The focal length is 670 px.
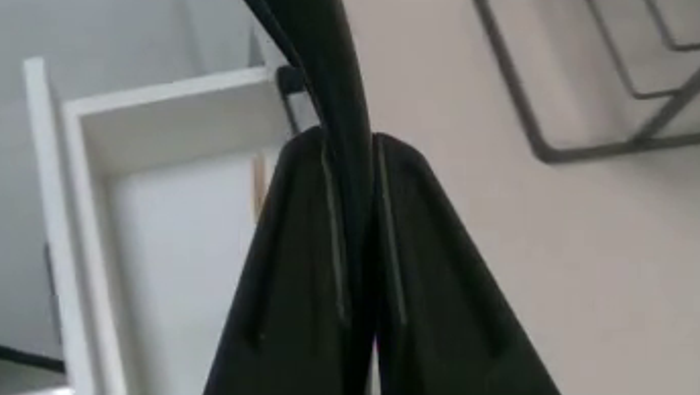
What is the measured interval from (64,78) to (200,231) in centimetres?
63.8

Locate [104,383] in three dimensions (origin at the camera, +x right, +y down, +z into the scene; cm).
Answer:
(-19.0, 14.4, 50.9)

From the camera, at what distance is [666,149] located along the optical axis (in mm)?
367

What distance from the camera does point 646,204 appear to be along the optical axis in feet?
1.142

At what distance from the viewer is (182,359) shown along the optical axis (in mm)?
666

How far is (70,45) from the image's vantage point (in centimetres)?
120.4

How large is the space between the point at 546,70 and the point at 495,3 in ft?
0.157

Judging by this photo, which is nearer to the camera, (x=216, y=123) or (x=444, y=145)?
(x=444, y=145)

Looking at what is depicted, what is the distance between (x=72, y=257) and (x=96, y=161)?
0.170 m

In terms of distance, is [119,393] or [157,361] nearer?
[119,393]

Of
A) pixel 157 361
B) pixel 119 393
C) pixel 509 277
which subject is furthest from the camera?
pixel 157 361

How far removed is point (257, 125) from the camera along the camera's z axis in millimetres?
716

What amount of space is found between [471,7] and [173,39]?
3.180 ft

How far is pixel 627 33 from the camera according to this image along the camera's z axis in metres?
0.391

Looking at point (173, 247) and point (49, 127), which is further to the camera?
point (173, 247)

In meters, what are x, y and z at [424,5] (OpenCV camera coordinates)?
(0.040, -0.106, 0.367)

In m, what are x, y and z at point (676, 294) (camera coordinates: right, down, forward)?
(0.154, 0.045, 0.330)

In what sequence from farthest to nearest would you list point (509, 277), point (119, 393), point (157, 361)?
point (157, 361) → point (119, 393) → point (509, 277)

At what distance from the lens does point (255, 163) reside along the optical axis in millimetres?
756

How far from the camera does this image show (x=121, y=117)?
2.055 ft

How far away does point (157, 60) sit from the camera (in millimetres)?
1215

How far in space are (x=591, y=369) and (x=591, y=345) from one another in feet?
0.036

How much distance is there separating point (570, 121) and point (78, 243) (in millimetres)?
397
